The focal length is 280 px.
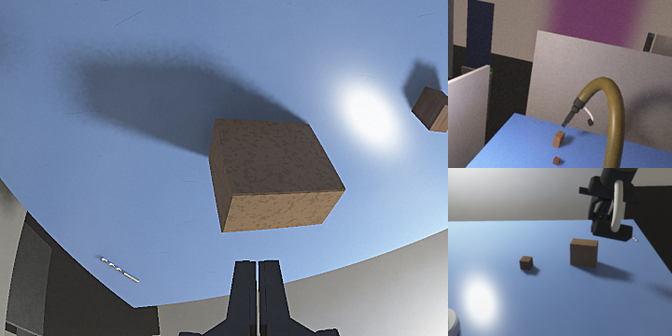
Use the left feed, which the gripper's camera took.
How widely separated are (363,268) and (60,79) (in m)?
0.708

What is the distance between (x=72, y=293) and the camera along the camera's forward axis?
2.270 m

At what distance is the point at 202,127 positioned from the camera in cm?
17.5

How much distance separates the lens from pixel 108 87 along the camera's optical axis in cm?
14.3

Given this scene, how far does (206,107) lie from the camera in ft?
0.539

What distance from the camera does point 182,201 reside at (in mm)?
225

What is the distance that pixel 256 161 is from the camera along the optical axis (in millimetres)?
149

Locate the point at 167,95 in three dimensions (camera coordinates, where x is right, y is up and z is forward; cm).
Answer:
(-3.3, 4.1, 15.4)

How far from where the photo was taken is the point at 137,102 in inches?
6.08

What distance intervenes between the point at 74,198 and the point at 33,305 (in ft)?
5.424

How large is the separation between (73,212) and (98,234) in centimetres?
3.9

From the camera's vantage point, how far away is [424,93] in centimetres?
17.3

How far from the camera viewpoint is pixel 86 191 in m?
0.200

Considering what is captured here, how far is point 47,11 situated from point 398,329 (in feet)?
2.502

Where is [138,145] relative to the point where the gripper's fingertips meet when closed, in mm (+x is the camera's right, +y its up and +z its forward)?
(-70, 64, 57)

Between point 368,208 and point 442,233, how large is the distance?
0.595 metres

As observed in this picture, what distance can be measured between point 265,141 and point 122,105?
3.43 inches

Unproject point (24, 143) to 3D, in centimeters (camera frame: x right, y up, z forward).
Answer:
(-13.6, 1.6, 15.7)

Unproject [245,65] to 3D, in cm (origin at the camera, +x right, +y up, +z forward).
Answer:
(1.1, 5.7, 14.7)
